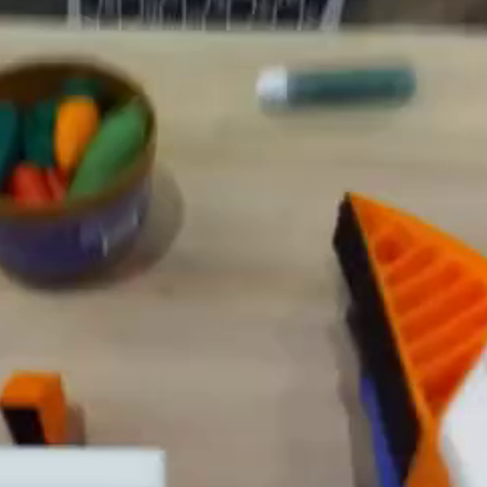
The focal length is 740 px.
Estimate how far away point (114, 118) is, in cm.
46.6
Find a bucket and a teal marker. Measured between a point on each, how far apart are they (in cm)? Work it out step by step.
Bucket: at (53, 243), depth ≈ 44.4 cm
Teal marker: at (340, 85), depth ≈ 60.9 cm
Difference across the image ≈ 24.3 cm
Depth difference = 60.9 - 44.4 = 16.5 cm
Straight-line distance = √(difference across the image² + depth difference²) = √(24.3² + 16.5²) = 29.4 cm
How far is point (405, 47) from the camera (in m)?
0.682
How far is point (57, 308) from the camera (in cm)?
48.4
